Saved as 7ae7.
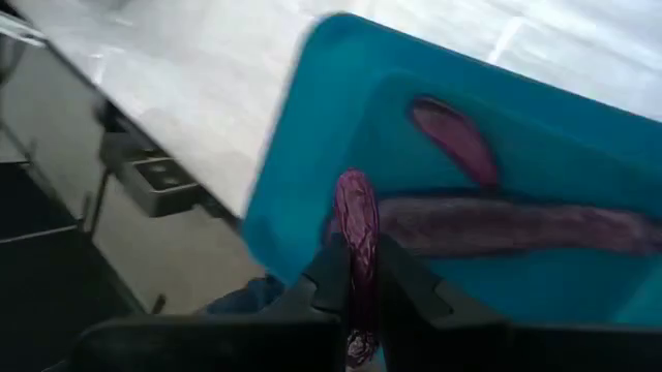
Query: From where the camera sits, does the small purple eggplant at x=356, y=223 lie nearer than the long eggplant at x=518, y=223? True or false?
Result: True.
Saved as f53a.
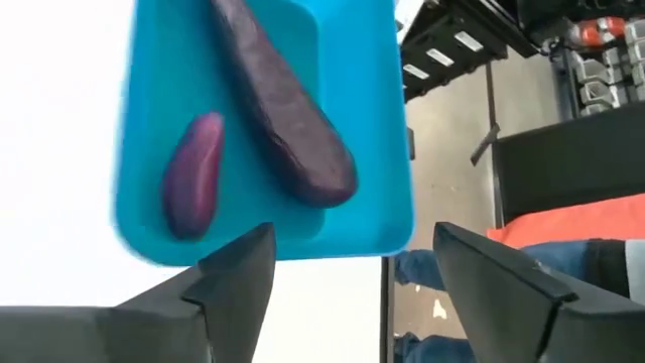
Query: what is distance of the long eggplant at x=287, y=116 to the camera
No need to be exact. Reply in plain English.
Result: Relative to the camera, the long eggplant at x=287, y=116 sits at a depth of 168 millimeters.
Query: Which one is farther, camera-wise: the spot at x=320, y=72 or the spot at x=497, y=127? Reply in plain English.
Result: Between the spot at x=320, y=72 and the spot at x=497, y=127, the greater distance from the camera belongs to the spot at x=497, y=127.
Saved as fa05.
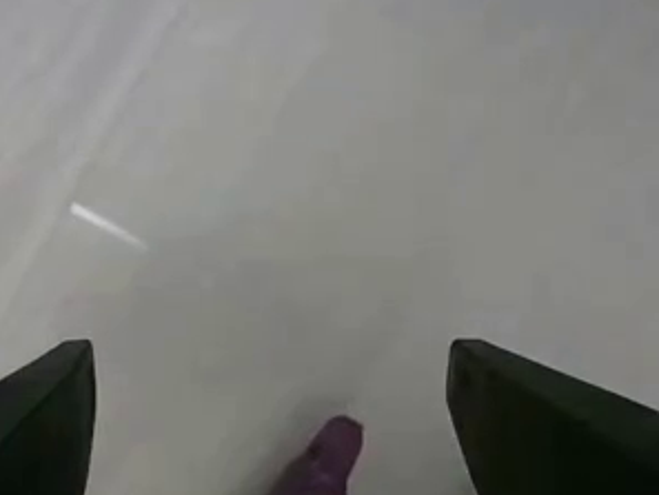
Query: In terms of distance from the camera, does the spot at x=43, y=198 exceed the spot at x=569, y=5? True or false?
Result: False.
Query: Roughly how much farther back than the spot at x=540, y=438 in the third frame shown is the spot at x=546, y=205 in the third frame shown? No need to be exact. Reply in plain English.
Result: The depth gap between the spot at x=540, y=438 in the third frame shown and the farther spot at x=546, y=205 in the third frame shown is 194 millimeters.
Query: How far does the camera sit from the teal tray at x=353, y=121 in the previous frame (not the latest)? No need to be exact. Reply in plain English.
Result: The teal tray at x=353, y=121 in the previous frame (not the latest) is at a depth of 204 millimeters.
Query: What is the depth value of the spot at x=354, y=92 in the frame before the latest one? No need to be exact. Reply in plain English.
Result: Along the camera's viewing axis, the spot at x=354, y=92 in the frame before the latest one is 208 millimeters out.
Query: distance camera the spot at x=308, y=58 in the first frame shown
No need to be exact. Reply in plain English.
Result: From where the picture was taken, the spot at x=308, y=58 in the first frame shown is about 156 millimeters away.
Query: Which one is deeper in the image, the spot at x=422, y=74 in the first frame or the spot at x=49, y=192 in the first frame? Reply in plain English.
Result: Seen from the camera, of the spot at x=49, y=192 in the first frame and the spot at x=422, y=74 in the first frame the further one is the spot at x=49, y=192 in the first frame.
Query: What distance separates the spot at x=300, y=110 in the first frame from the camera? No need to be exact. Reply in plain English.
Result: The camera is separated from the spot at x=300, y=110 in the first frame by 170 millimeters.
